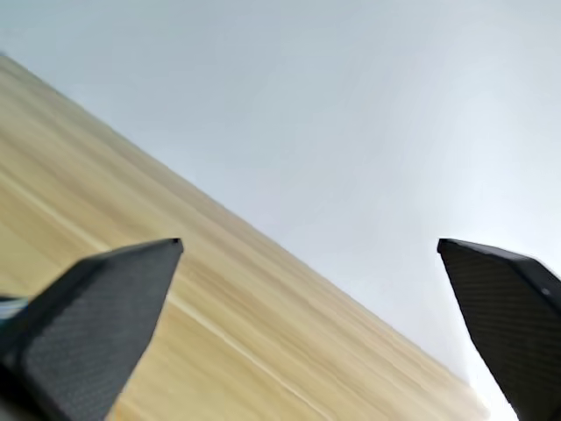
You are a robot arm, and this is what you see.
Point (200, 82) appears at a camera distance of 55.6 cm.
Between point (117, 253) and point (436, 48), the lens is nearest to point (117, 253).
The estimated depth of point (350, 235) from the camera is 62.6 cm.
